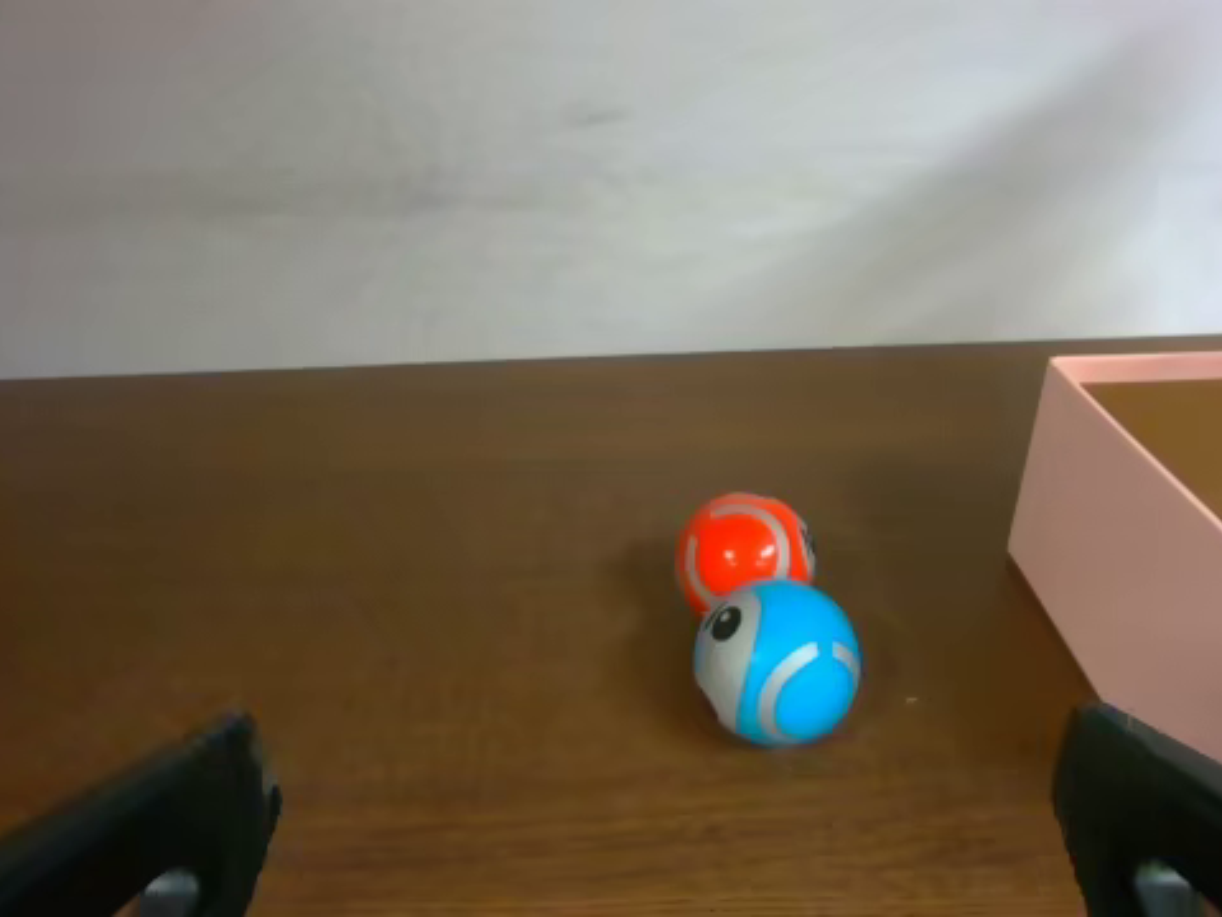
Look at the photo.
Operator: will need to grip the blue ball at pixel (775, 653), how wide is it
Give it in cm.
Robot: 5.6 centimeters.
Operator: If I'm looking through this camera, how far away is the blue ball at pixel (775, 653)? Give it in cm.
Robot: 27.5 centimeters.
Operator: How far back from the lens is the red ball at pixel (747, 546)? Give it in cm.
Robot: 32.8 centimeters.
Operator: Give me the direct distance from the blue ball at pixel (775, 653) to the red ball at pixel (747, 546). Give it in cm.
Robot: 6.1 centimeters.
